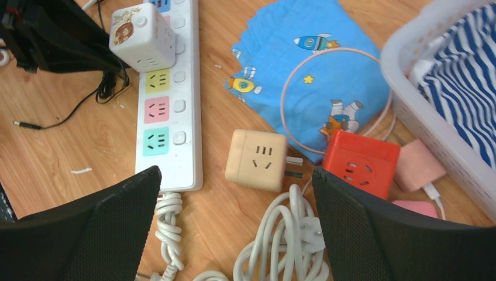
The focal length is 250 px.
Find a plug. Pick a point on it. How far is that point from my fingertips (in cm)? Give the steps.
Where the fingertips would meet: at (235, 172), depth: about 14.9 cm
Plug: at (255, 165), depth: about 25.1 cm
Forward = object depth - fingertip depth = 25.1 - 14.9 = 10.2 cm
Right of the fingertips: about 1.6 cm
Down from the fingertips: about 0.7 cm
Distance = sqrt(forward^2 + right^2 + down^2) = sqrt(10.2^2 + 1.6^2 + 0.7^2) = 10.3 cm
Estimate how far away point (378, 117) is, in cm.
29.7
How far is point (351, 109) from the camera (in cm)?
28.0
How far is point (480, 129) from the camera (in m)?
0.225
